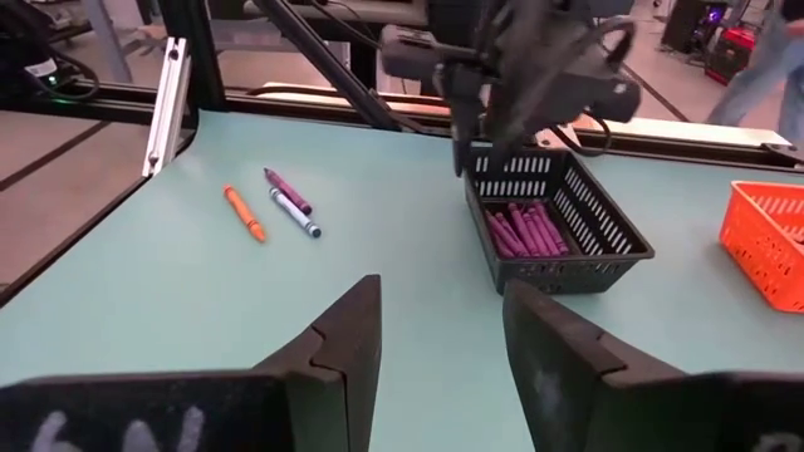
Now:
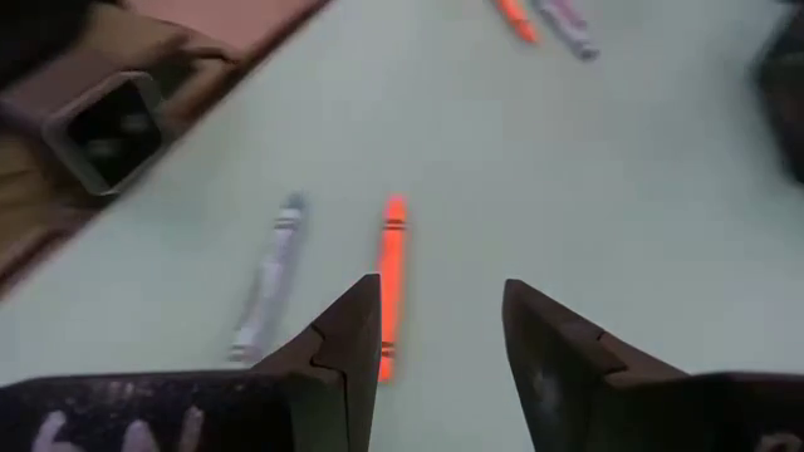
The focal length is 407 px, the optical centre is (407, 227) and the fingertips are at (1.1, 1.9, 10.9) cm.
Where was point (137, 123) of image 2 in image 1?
out of view
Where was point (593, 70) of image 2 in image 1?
[324, 245]
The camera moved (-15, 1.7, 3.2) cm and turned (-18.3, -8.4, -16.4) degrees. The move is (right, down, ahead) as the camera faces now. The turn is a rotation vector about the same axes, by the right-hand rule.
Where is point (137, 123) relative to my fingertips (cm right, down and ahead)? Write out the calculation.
In image 1: out of view, so can't triangulate
Depth ≈ 16.4 cm
Right of the camera = (x − centre x) × depth / focal length = (137 − 407) × 16.4 / 407 = -10.9 cm
Down from the camera = (y − centre y) × depth / focal length = (123 − 227) × 16.4 / 407 = -4.2 cm
Offset = (right, down, depth) − fingertips = (-10.9, -4.2, 16.4) − (1.1, 1.9, 10.9) = (-12.0, -6.1, 5.5) cm
Between the fingers? no
